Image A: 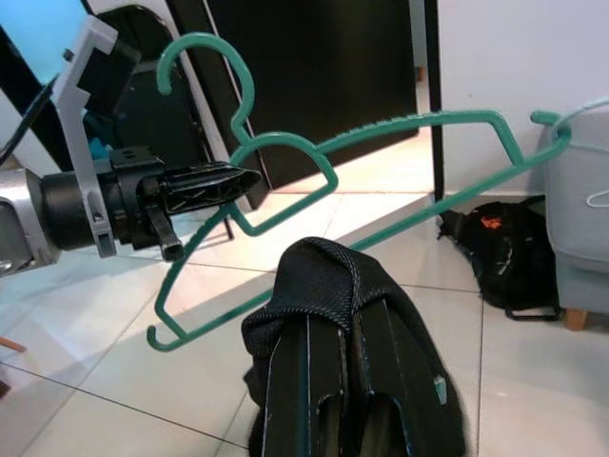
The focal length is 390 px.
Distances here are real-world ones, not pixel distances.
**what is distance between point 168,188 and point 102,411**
Approximately 100.6 centimetres.

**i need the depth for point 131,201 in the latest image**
Approximately 22.6 centimetres.

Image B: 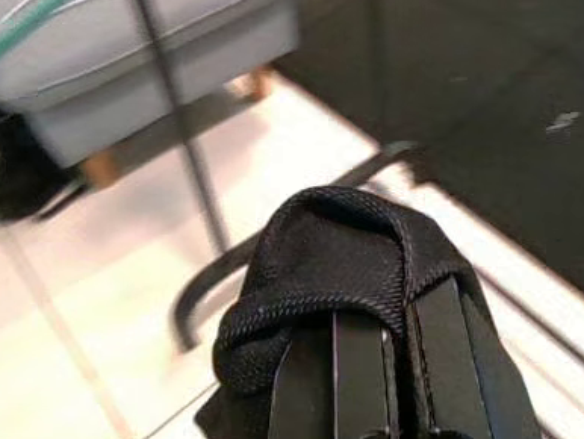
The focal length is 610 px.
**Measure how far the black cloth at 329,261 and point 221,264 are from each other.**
Approximately 72.8 centimetres.

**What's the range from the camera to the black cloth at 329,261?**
Approximately 9.3 centimetres.

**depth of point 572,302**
Approximately 85.9 centimetres.

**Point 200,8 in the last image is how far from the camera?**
Approximately 87.9 centimetres.

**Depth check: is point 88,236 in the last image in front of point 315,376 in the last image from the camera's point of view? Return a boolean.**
False

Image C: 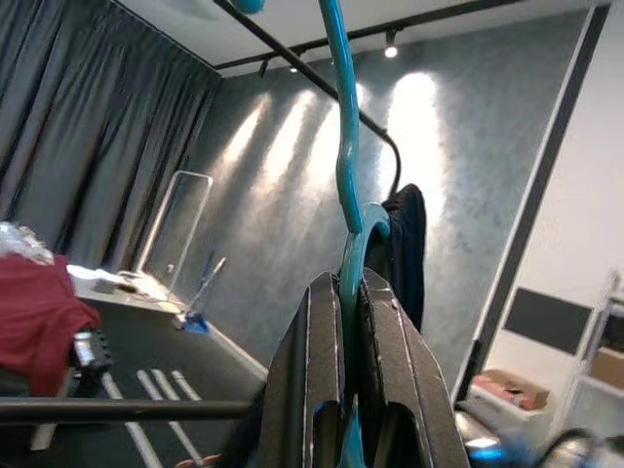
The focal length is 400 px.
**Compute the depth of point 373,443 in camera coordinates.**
Approximately 6.9 centimetres.

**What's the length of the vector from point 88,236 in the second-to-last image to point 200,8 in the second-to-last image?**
Approximately 43.2 centimetres.

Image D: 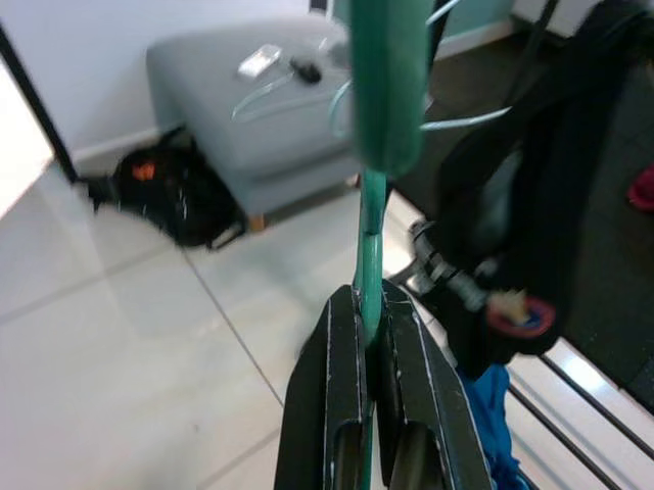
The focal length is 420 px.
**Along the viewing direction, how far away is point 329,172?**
Approximately 99.0 centimetres.

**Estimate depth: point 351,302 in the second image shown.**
Approximately 8.2 centimetres.

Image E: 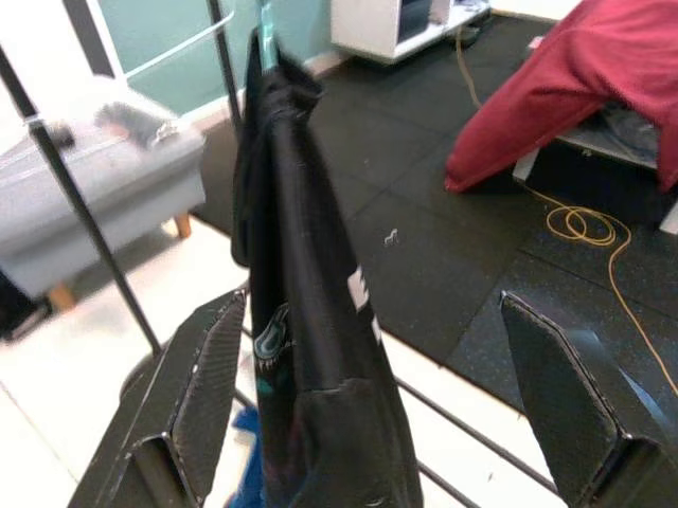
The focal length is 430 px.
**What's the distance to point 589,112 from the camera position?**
Approximately 102.1 centimetres.

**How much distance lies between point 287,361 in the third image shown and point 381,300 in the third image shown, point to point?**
Approximately 2.4 centimetres.

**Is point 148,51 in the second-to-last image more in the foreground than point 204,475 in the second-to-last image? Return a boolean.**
False

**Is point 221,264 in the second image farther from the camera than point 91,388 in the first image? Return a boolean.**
False

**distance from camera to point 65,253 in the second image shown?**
Approximately 104.0 centimetres.

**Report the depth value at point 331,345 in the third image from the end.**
Approximately 7.1 centimetres.

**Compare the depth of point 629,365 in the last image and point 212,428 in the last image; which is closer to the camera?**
Point 212,428 in the last image.

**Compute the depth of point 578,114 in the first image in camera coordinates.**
Approximately 85.9 centimetres.

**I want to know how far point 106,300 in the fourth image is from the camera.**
Approximately 91.5 centimetres.

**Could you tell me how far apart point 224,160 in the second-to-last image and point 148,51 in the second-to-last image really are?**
Approximately 41.0 centimetres.

